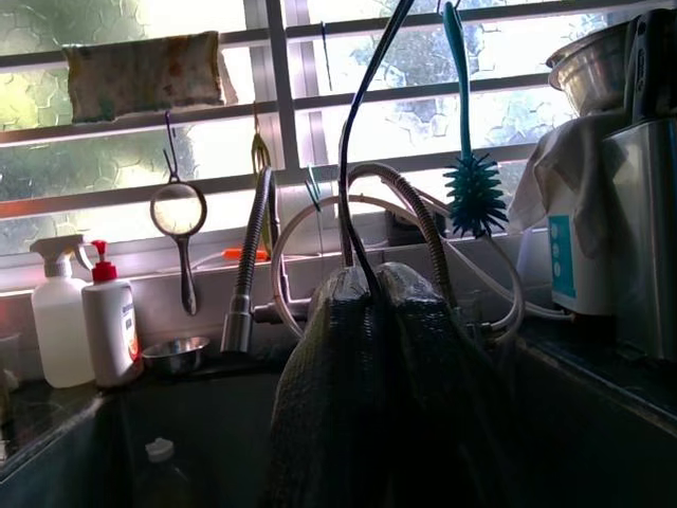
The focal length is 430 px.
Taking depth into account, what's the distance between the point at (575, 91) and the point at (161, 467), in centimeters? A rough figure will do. Looks like 71 cm.
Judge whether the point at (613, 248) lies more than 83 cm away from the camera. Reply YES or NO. NO
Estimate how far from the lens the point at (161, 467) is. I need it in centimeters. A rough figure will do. Its depth is about 50 cm.
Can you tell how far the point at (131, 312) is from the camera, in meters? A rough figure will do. It's roughly 0.58 m from the lens.
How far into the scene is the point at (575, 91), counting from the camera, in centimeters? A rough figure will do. Roughly 54 cm from the viewpoint.
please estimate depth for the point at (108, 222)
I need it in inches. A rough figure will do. 25 in.
